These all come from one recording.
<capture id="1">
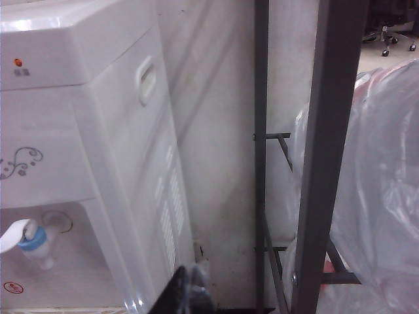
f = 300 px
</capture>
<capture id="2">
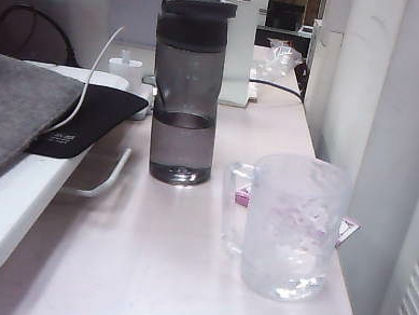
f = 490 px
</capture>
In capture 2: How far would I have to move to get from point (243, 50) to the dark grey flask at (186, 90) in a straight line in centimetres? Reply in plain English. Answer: That's roughly 34.8 centimeters.
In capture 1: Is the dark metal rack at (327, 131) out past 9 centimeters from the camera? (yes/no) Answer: yes
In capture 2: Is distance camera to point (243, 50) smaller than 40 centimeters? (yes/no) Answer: no
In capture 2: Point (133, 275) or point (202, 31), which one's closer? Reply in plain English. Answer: Point (133, 275) is nearer the lens.
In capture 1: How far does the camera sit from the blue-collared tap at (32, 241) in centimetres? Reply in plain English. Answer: The depth is 28.1 centimeters.
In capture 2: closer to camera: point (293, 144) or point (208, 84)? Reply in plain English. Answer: Point (208, 84) is closer.
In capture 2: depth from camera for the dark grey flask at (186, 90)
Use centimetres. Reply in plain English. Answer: Roughly 51.9 centimeters from the viewpoint.
